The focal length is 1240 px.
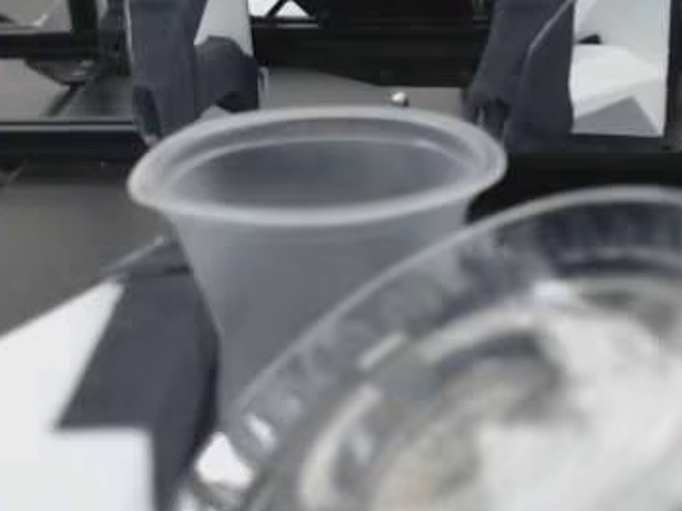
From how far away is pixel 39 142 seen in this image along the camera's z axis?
0.713 metres

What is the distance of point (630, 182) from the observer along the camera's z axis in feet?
2.017

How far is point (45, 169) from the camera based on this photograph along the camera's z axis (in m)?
0.701

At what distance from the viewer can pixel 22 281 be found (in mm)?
575

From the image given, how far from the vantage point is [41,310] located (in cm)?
54.8

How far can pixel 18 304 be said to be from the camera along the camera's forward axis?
1.821ft
